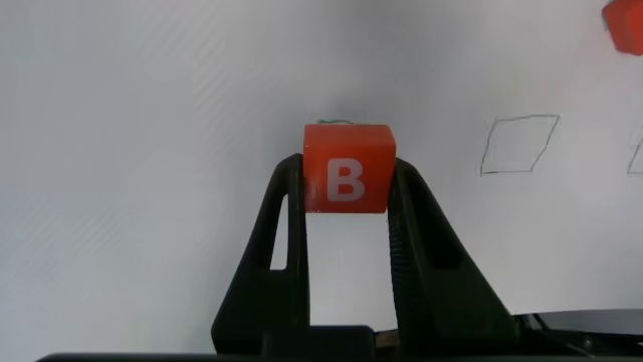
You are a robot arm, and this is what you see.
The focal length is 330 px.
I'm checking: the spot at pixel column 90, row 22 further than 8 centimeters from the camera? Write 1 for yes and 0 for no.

1

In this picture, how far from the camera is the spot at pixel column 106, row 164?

It's roughly 19.2 centimeters from the lens.

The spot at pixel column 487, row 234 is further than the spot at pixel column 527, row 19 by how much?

Around 8.1 centimeters deeper.

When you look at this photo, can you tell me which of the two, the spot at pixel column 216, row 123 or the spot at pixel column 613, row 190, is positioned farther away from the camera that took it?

The spot at pixel column 613, row 190 is more distant.

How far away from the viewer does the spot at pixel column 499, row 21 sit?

It's roughly 16.9 centimeters from the lens.

